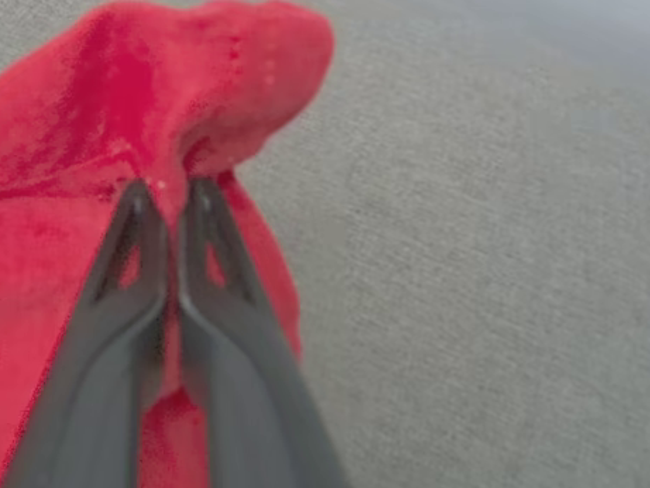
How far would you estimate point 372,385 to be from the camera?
26.6 cm

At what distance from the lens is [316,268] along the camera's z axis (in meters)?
0.274

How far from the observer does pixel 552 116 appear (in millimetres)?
343

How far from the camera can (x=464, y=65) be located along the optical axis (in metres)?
0.342

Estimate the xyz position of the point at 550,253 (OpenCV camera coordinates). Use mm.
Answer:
(89, 3, 310)

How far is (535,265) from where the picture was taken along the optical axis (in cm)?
30.5

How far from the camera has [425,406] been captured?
27.0cm

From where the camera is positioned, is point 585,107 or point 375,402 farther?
point 585,107

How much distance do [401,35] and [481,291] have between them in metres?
0.128

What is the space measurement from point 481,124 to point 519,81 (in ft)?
0.125

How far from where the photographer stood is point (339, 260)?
27.9 cm

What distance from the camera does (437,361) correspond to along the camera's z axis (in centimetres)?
27.7

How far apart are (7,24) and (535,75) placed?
9.82 inches

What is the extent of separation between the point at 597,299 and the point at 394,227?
0.279 ft

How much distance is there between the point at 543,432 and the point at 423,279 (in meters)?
0.067

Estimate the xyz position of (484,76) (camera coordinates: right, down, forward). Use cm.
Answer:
(7.4, -7.9, 34.3)

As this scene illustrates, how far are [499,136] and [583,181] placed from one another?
0.040 meters

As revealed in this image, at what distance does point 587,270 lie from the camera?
0.313 meters

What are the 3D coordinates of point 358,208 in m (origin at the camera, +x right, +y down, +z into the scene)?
(0.013, -0.015, 0.290)
